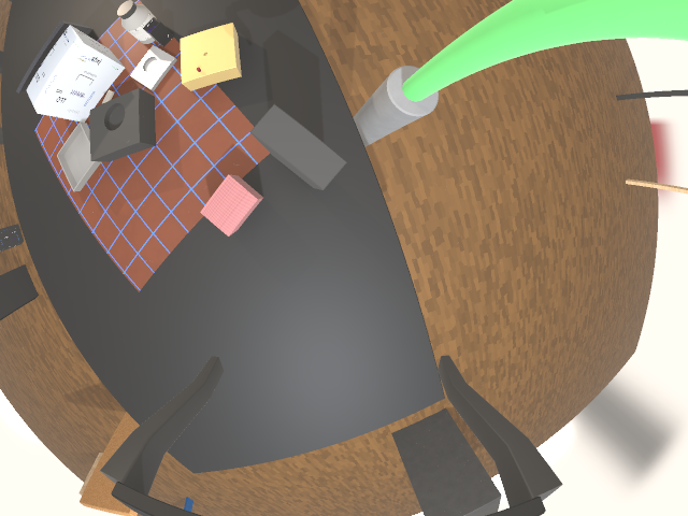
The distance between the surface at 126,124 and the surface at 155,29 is 0.160 m.
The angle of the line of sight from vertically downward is 18°.
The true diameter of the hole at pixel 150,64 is 0.029 m.
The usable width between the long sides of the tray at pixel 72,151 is 0.080 m.
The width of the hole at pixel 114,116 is 0.044 m.
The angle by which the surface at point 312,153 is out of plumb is 90°.
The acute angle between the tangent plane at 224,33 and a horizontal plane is 0°.
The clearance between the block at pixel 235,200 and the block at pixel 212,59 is 0.158 m.
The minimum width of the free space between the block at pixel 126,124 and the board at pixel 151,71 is 0.010 m.
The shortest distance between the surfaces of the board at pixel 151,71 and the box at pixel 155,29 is 0.007 m.
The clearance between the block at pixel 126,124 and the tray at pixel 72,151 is 0.012 m.
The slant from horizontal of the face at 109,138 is 0°.
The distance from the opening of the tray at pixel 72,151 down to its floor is 0.018 m.
